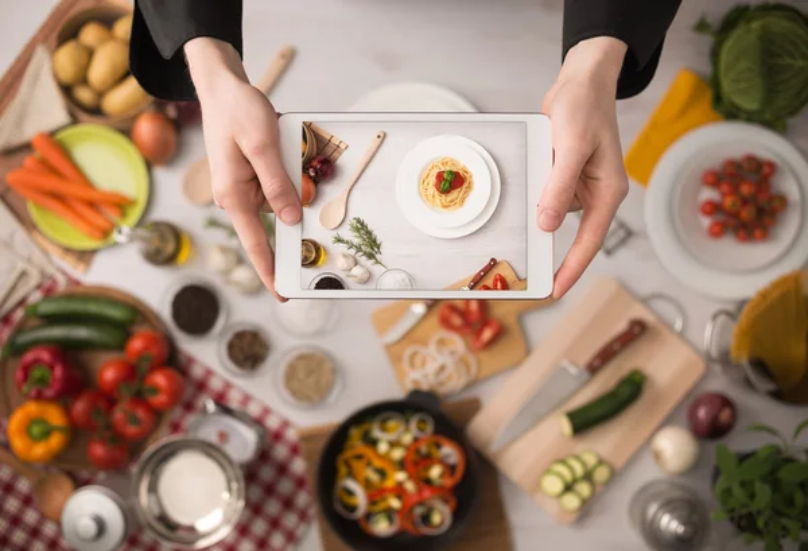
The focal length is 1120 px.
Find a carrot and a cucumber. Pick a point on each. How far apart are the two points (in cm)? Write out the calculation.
Carrot: at (63, 187), depth ≈ 128.2 cm
Cucumber: at (84, 310), depth ≈ 129.7 cm
Offset in the image plane ≈ 14.1 cm
Depth offset = 129.7 − 128.2 = 1.5 cm
Straight-line distance = √(offset in the image plane² + depth offset²) = √(14.1² + 1.5²) = 14.2 cm
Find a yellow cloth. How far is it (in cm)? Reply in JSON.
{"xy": [671, 123], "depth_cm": 128.8}
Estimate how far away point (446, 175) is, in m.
1.00
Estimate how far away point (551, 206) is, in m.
0.97
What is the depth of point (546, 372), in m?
1.29
